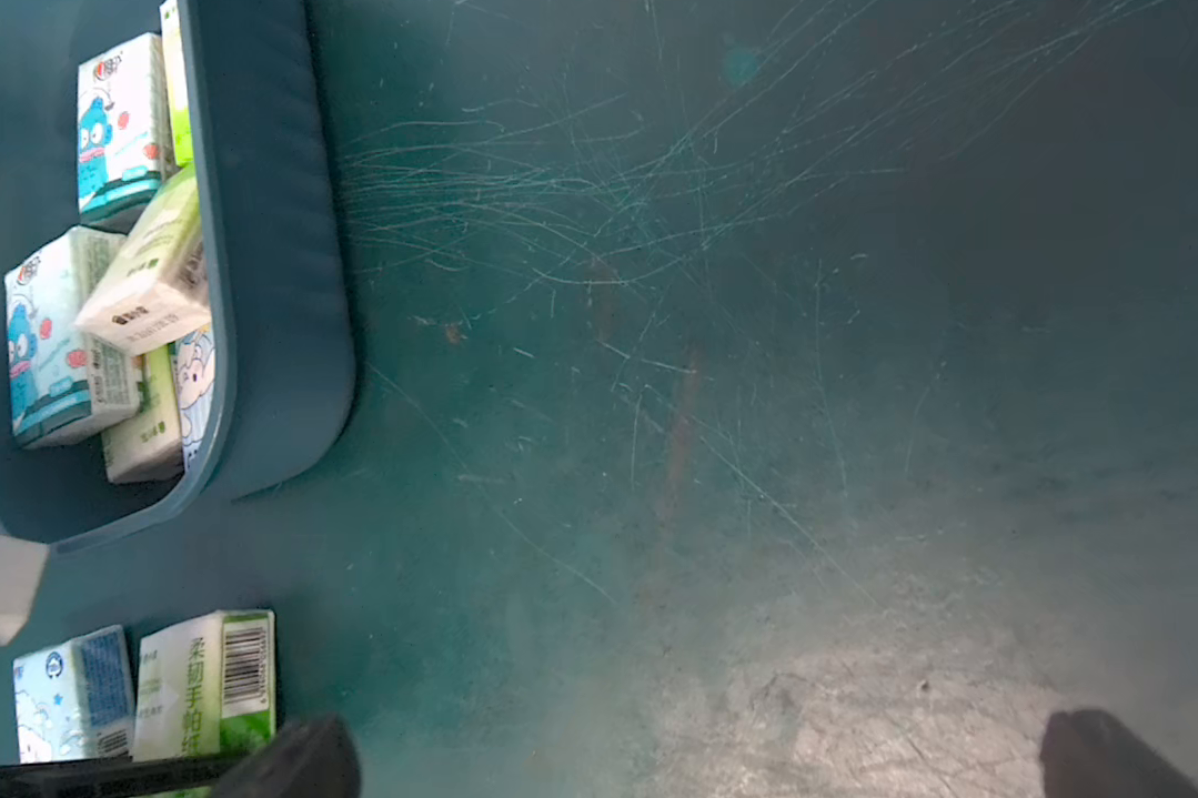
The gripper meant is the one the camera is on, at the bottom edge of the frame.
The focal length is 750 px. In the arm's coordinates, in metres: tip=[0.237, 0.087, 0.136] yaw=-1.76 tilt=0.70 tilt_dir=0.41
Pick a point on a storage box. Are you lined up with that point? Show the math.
Storage box: at (281, 200)
Spot straight below the gripper: (884, 589)
Offset right in the picture ≈ -0.216 m
Offset up in the picture ≈ 0.123 m
Picture right, in the arm's axes = (cos(yaw), sin(yaw)) = (cos(-1.76), sin(-1.76)) = (-0.188, -0.982)
Picture up, in the arm's axes = (-sin(yaw), cos(yaw)) = (0.982, -0.188)
Move = offset right * picture right + offset up * picture up = -0.216 * (-0.188, -0.982) + 0.123 * (0.982, -0.188) = (0.161, 0.189) m
Target = tip + move = (0.237, 0.087) + (0.161, 0.189) = (0.398, 0.276) m
Distance to move = sqrt(0.161^2 + 0.189^2) = 0.248 m
Lined up (within 0.02 m)? 0.248 >= 0.02, so no
